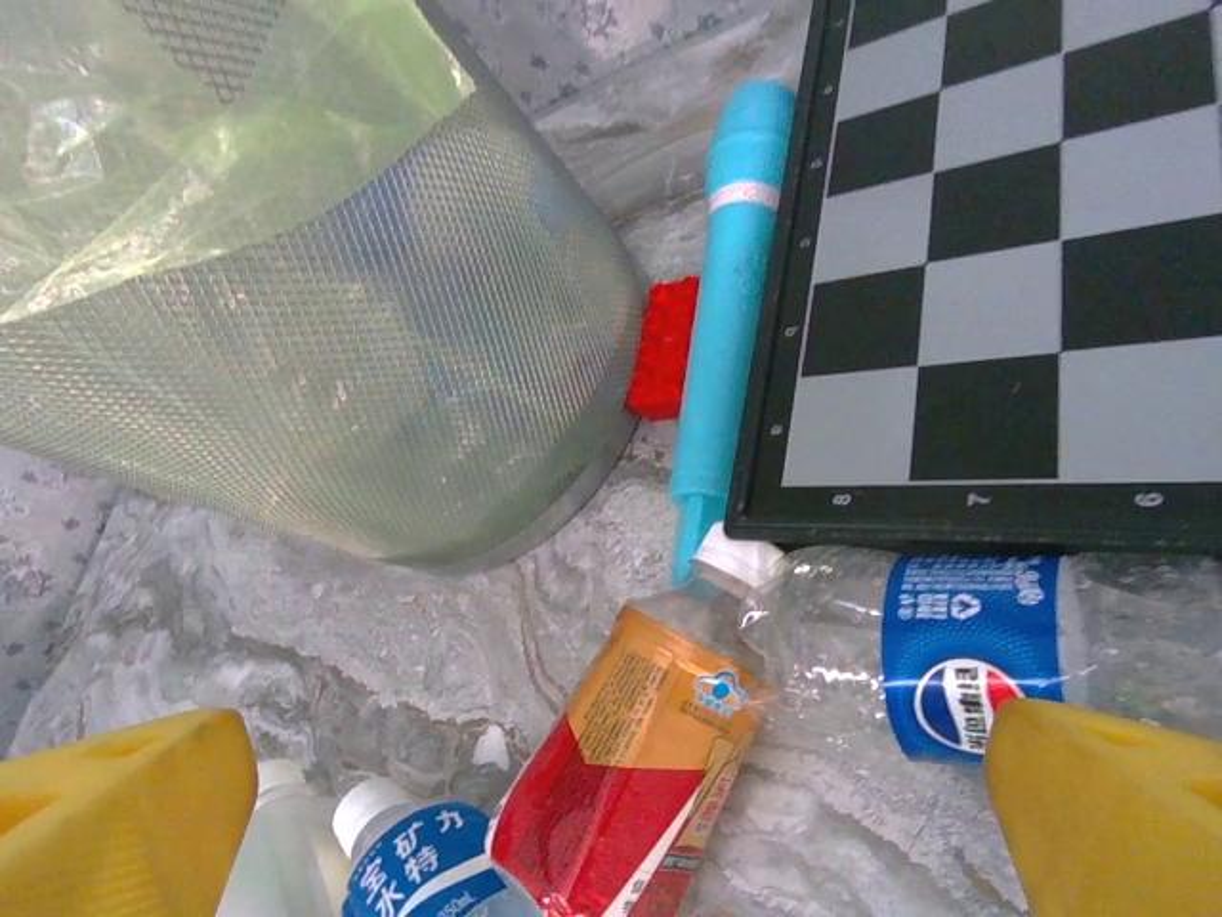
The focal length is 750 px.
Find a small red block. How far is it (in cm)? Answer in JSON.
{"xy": [665, 344], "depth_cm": 33.4}
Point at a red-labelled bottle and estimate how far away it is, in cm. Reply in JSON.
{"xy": [631, 765], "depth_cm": 22.0}
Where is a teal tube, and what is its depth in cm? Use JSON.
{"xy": [736, 287], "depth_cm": 30.6}
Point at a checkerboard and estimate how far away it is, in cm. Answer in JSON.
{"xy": [1012, 249], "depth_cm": 23.5}
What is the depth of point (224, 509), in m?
0.29
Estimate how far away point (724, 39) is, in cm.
44.0
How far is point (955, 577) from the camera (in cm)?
19.3
